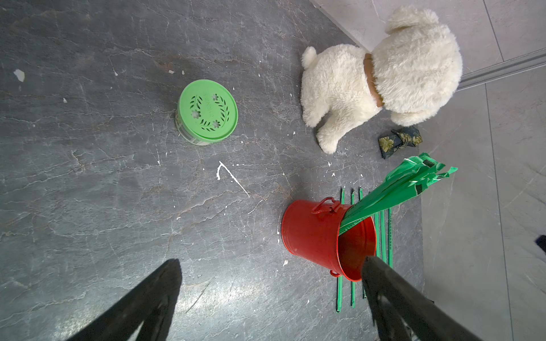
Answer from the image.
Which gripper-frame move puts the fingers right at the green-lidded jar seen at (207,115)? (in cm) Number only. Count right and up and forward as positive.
-7.4, 3.5, 15.5

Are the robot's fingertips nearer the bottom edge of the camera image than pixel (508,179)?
yes

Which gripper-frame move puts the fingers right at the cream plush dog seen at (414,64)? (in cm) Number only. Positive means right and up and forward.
19.0, 8.3, 22.1

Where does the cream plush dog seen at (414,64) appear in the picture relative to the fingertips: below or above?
above

